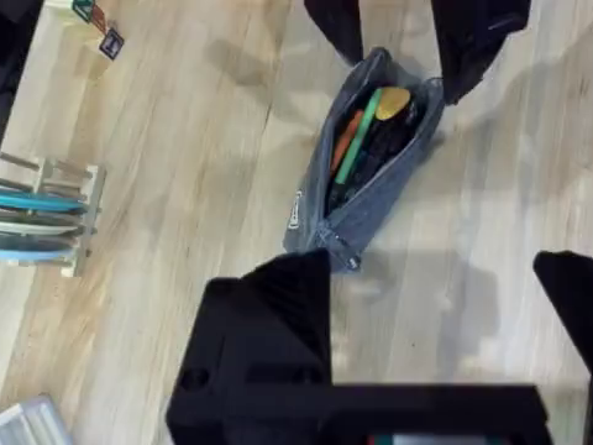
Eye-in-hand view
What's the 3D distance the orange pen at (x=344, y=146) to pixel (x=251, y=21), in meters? 0.207 m.
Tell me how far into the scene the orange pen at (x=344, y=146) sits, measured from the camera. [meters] 0.459 m.
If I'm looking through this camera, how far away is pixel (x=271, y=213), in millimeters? 501 mm.
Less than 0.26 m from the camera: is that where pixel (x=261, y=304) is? Yes.
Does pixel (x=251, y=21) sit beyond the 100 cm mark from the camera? No.
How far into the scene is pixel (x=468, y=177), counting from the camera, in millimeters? 471 mm.
